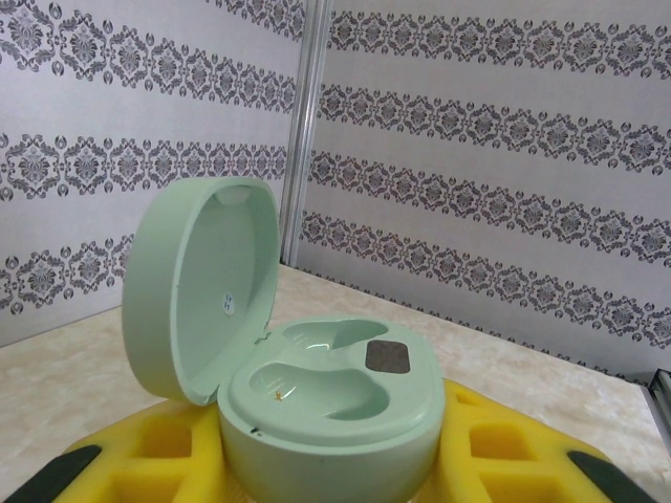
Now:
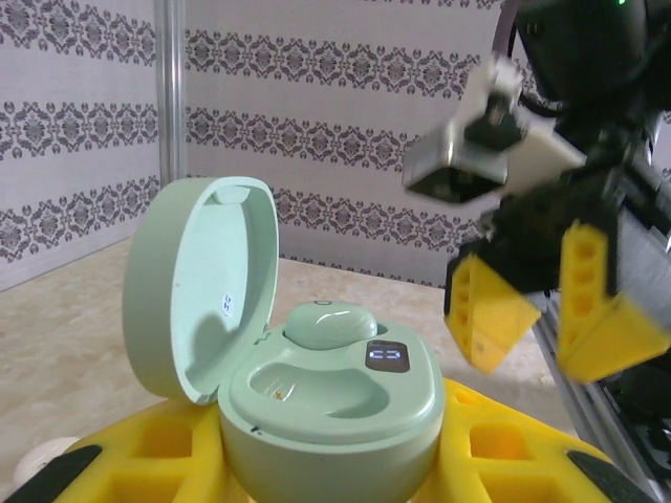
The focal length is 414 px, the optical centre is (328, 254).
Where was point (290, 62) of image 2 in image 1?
[414, 117]
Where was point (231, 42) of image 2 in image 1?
[360, 96]
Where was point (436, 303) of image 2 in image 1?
[540, 368]
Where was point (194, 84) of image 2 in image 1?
[322, 131]
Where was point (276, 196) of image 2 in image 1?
[383, 238]
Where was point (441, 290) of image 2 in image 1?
[546, 355]
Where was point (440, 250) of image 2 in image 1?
[548, 313]
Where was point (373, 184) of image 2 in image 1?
[482, 238]
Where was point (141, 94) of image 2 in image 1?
[276, 137]
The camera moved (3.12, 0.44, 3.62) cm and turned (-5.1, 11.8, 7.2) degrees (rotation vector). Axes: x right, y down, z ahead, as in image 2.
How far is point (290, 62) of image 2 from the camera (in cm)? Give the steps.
In image 1: (414, 117)
Lens distortion: small
Without the rotation = (414, 117) rotated by (5.1, -11.8, -7.2) degrees = (309, 73)
Parallax in x = 309 − 290 = 19 px
Pixels from centre = 309 − 328 = -19 px
Depth = (focal length × move right − pixels from centre × move ahead) / parallax = (414 × 3.12 − (-19) × 3.62) / 19 = (1291.68 − (-68.78)) / 19 = 1360.46 / 19 = 71.6 cm
